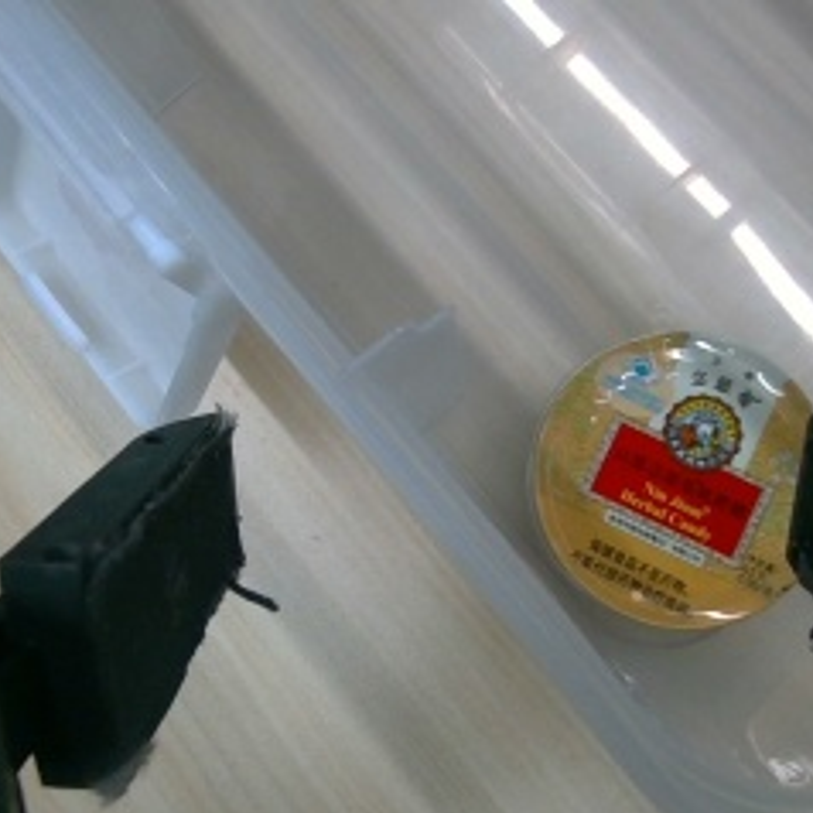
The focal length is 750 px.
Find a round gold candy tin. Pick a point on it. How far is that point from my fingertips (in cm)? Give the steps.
Where the fingertips would meet: at (508, 452), depth ≈ 11.2 cm
Round gold candy tin: at (671, 445), depth ≈ 17.1 cm
Forward = object depth - fingertip depth = 17.1 - 11.2 = 5.9 cm
Right of the fingertips ≈ 4.2 cm
Down from the fingertips ≈ 0.2 cm
Straight-line distance = √(forward² + right² + down²) = √(5.9² + 4.2² + 0.2²) = 7.2 cm
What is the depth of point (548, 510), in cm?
17.1
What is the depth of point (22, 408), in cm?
20.8
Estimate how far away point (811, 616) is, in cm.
19.4
